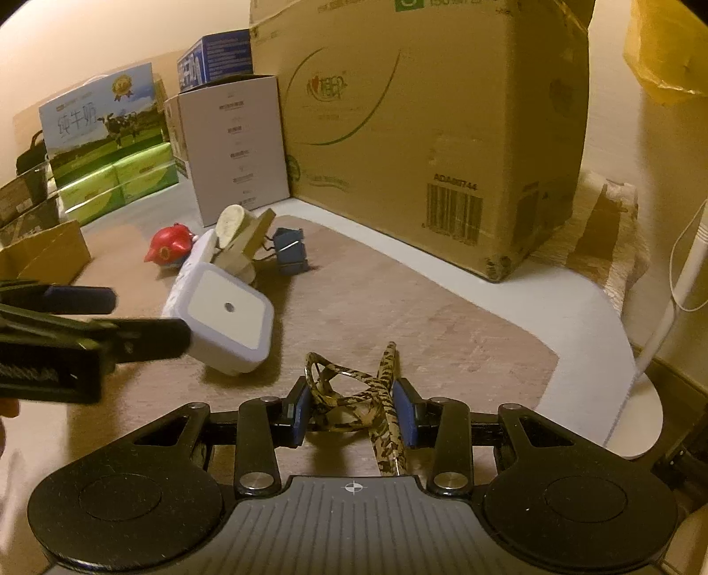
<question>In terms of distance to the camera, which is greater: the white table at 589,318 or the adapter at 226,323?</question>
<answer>the white table</answer>
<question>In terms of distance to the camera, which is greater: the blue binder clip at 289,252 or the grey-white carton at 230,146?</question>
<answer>the grey-white carton</answer>
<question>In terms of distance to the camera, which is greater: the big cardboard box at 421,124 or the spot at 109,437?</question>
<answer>the big cardboard box at 421,124</answer>
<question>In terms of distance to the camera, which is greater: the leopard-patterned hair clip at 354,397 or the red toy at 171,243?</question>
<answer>the red toy</answer>
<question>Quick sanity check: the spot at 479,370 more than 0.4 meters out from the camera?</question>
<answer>No</answer>
